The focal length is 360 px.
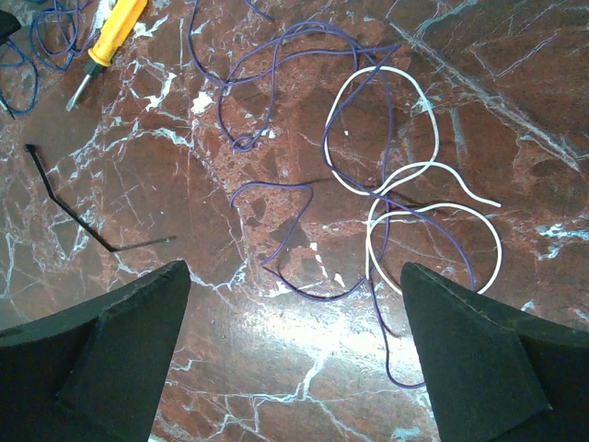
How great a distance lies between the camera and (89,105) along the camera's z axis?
0.344 m

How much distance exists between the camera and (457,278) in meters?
0.227

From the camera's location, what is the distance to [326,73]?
24.6 centimetres

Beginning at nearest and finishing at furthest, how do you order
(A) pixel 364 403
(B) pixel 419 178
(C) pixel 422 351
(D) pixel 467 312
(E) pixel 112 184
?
1. (D) pixel 467 312
2. (C) pixel 422 351
3. (B) pixel 419 178
4. (A) pixel 364 403
5. (E) pixel 112 184

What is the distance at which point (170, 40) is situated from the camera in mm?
296

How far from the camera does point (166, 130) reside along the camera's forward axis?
0.309 m

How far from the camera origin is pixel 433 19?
21.5 cm

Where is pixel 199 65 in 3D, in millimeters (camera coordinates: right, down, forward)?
(-78, -126, 287)

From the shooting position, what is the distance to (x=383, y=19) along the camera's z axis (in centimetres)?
22.7

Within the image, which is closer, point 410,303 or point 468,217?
point 410,303

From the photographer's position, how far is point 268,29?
0.852 ft

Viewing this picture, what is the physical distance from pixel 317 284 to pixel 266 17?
198mm

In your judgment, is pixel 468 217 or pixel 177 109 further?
pixel 177 109

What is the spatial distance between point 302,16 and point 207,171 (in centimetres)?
13.6

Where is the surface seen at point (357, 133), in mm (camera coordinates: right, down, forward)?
(41, -61, 242)

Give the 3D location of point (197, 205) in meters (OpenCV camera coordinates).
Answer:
(-0.084, -0.015, 0.305)

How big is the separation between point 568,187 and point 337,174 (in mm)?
133

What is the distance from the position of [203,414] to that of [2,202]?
0.344 m

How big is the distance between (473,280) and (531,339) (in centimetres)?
16.8

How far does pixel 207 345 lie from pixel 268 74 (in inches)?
9.13

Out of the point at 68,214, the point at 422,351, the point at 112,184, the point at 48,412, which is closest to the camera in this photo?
the point at 48,412

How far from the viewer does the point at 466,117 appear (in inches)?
8.45

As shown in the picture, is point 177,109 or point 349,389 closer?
point 349,389
